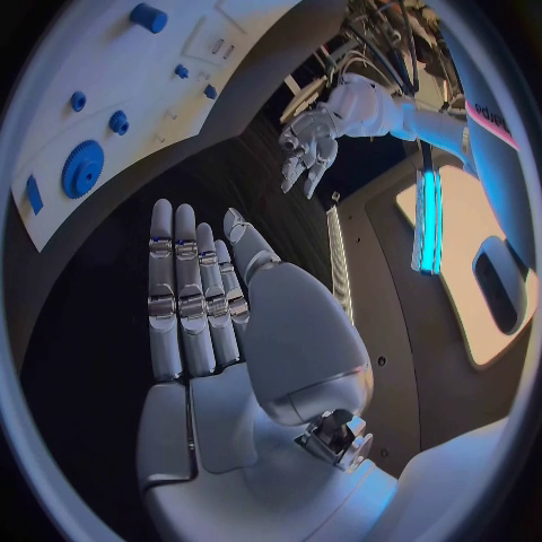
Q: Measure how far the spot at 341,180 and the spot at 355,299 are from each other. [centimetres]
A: Close to 186 centimetres.
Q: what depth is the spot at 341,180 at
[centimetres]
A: 237 centimetres from the camera.
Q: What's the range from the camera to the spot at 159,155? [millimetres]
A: The camera is 239 millimetres from the spot at 159,155.
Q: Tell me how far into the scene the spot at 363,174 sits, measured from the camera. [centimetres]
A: Close to 220 centimetres.
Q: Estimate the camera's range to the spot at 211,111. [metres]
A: About 0.28 metres.
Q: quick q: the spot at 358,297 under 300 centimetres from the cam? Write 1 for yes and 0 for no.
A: 1
